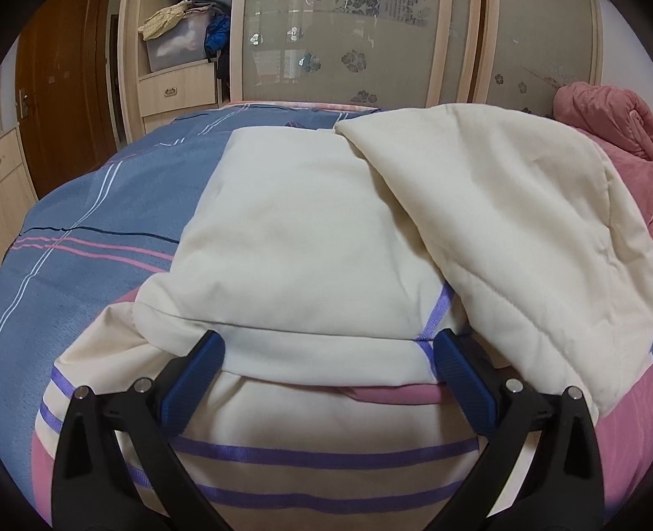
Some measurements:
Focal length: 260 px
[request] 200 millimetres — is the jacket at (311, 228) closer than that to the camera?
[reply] Yes
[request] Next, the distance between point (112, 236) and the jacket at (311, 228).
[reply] Roughly 206 millimetres.
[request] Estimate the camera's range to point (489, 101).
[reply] I'd estimate 760 millimetres.
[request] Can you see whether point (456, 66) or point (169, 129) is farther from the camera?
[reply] Point (456, 66) is further away.
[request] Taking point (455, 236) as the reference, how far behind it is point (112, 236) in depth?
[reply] My estimate is 73 millimetres.
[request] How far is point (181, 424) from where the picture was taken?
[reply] 62 millimetres or so.
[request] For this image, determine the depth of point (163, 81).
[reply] Looks like 744 millimetres.
